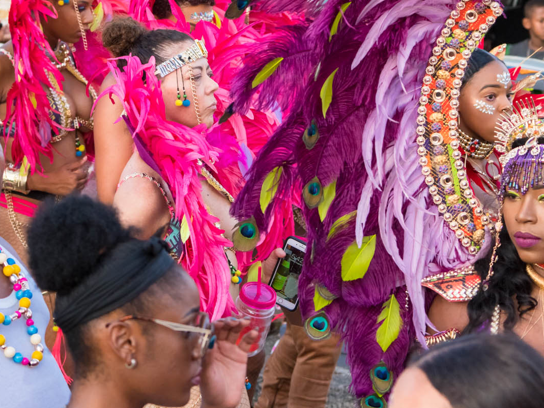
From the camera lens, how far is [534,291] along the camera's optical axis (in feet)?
8.98

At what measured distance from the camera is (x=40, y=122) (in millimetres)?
4151

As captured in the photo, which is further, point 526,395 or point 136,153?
point 136,153

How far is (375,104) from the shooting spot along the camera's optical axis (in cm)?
301

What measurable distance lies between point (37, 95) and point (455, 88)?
1836 millimetres

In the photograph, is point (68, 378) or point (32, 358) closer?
point (32, 358)

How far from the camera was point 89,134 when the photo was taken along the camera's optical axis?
14.2 feet

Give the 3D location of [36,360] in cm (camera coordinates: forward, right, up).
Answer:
(243, -52, -35)

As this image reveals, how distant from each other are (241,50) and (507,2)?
170 inches

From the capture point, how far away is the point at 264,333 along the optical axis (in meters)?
3.72

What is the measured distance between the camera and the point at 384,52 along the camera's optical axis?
3.01 meters

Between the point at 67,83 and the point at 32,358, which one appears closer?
the point at 32,358

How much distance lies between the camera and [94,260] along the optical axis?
197 cm

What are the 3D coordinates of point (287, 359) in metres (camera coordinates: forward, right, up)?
(4.62, 0.07, -0.66)

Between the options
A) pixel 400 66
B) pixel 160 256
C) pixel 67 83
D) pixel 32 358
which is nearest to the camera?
pixel 160 256

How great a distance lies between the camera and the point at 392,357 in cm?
304

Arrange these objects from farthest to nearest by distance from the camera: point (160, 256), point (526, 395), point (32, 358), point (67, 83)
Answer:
point (67, 83) → point (32, 358) → point (160, 256) → point (526, 395)

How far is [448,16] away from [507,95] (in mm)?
364

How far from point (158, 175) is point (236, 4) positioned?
1.90 ft

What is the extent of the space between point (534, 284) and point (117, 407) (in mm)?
1241

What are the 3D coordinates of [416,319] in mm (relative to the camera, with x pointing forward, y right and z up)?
(2982, 400, -319)

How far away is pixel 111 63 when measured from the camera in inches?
138

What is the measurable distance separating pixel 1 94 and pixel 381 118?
1.87m
